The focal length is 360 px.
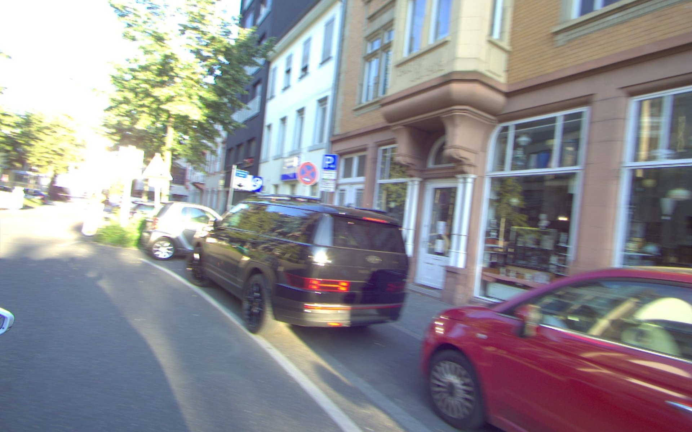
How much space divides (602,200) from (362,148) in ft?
24.3

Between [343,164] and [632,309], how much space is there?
1175 centimetres

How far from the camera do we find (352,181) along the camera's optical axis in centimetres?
1251

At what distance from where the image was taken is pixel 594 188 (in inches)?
231

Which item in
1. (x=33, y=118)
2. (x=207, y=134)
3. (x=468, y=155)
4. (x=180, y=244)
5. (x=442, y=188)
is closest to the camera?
(x=468, y=155)

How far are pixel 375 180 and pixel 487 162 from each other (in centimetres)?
409

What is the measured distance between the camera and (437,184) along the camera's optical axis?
29.0 ft

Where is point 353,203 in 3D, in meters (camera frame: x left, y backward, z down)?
(-0.21, -12.47, -0.73)

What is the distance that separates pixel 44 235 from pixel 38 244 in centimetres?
257

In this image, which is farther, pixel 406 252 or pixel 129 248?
pixel 129 248

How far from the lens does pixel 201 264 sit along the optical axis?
6577 mm

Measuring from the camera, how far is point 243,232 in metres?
5.23

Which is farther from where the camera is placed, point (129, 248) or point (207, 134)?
point (207, 134)

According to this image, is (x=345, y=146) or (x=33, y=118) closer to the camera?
(x=345, y=146)

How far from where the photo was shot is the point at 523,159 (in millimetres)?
7320

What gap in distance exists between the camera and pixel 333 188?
9556 millimetres

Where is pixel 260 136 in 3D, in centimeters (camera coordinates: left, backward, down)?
(506, -2070, -501)

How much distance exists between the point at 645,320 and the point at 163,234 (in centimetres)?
969

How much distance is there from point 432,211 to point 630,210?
417 cm

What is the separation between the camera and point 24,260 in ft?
23.7

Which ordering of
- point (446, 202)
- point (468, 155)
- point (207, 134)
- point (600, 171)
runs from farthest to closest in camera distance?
1. point (207, 134)
2. point (446, 202)
3. point (468, 155)
4. point (600, 171)

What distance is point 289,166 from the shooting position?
53.9 ft

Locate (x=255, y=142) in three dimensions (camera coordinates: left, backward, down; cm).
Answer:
(551, -2125, -477)
